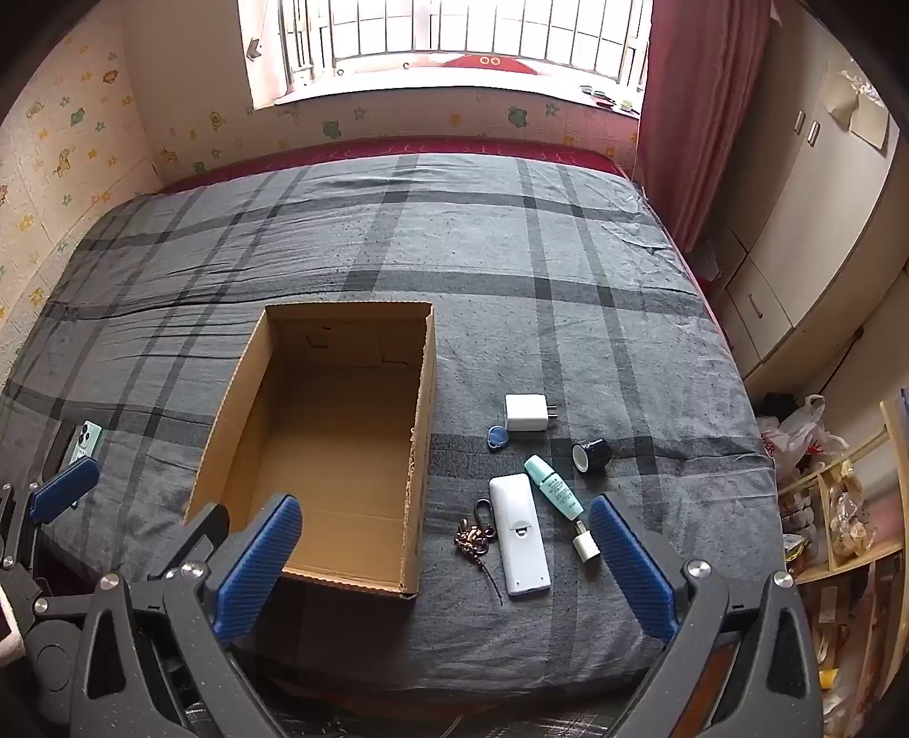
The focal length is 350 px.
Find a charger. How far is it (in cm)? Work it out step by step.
Position in the image: (525, 411)
Edges: (504, 412), (550, 412)
Span in the image = 550 - 504 = 46 px
Physical span ≈ 5.7 cm
Distance = focal length · physical span / span in the image = 350 · 5.7 / 46 = 43.4 cm
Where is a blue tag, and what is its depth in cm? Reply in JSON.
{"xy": [497, 439], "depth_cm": 41.8}
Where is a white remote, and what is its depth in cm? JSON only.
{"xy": [522, 549], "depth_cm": 33.8}
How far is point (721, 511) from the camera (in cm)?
34.2
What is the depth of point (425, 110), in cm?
96.5
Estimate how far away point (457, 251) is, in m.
0.610
